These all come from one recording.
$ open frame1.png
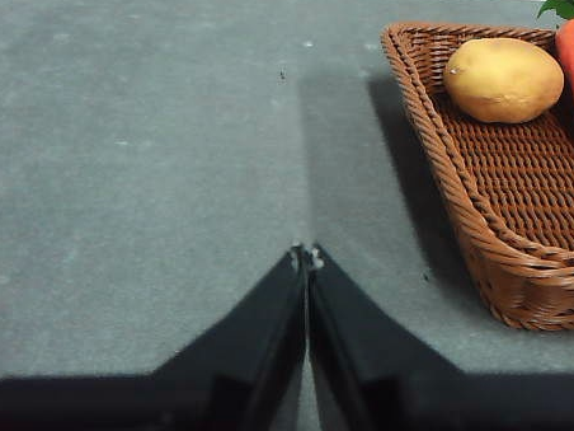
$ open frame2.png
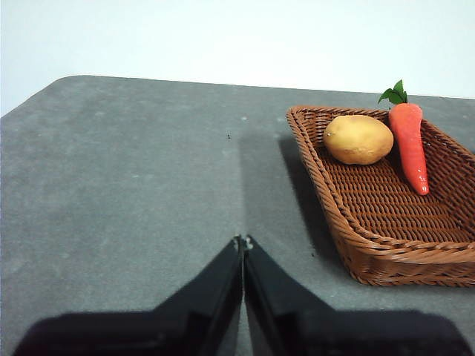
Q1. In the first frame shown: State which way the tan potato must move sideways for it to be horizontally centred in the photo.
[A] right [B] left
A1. B

